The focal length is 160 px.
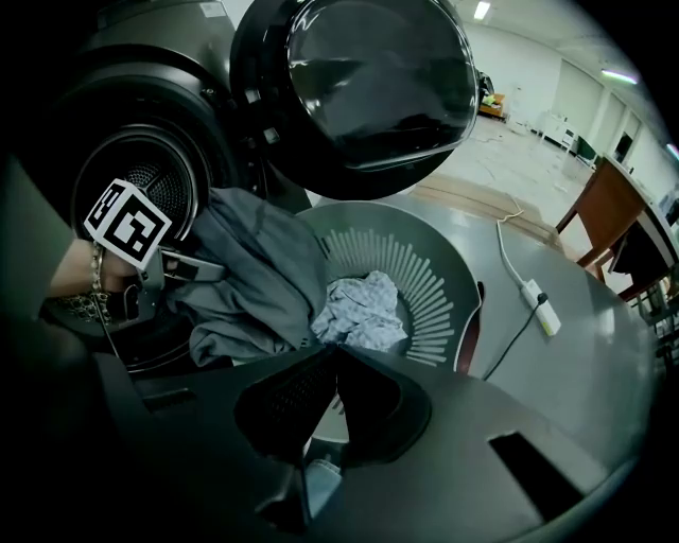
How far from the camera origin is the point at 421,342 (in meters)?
0.28

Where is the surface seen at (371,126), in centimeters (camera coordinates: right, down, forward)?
(4.9, -20.9, 18.6)

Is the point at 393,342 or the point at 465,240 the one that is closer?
the point at 393,342

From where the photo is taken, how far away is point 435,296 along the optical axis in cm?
24.7

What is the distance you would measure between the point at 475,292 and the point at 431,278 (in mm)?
102

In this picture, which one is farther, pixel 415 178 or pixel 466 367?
pixel 415 178

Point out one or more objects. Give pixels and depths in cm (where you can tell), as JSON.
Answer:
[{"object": "grey garment", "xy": [260, 281]}, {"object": "wooden table", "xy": [610, 213]}, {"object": "light patterned cloth", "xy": [361, 309], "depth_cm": 39.8}, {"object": "round slotted basket", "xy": [424, 287], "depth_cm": 28.0}, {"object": "washer door", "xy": [361, 75]}]

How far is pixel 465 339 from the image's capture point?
16.5cm

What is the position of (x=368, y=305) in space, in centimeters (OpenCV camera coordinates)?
(7.6, 9.5, 39.6)

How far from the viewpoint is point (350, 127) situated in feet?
0.58

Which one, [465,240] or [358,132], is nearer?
[358,132]

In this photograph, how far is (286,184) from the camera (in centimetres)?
32.4

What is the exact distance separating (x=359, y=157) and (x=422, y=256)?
18.7 centimetres

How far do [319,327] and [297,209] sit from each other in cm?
31.8

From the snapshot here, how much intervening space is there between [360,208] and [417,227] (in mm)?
100

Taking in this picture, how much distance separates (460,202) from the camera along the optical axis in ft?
2.30

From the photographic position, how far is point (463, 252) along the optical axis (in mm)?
464

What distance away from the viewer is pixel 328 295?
44.7cm
